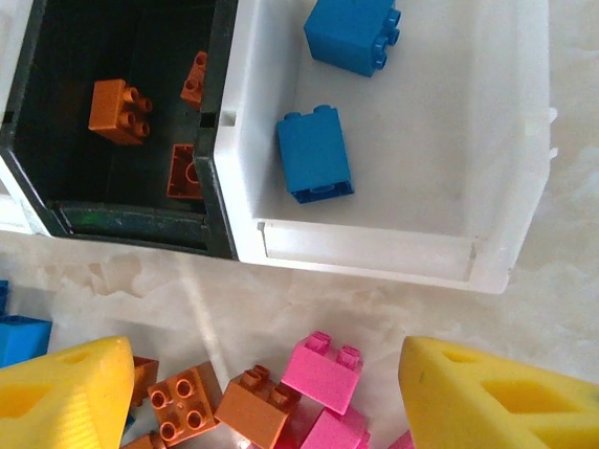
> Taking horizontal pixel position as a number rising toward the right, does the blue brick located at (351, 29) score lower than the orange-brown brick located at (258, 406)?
No.
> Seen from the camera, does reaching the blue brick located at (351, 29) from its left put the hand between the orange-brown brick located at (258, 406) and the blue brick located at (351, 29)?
Yes.
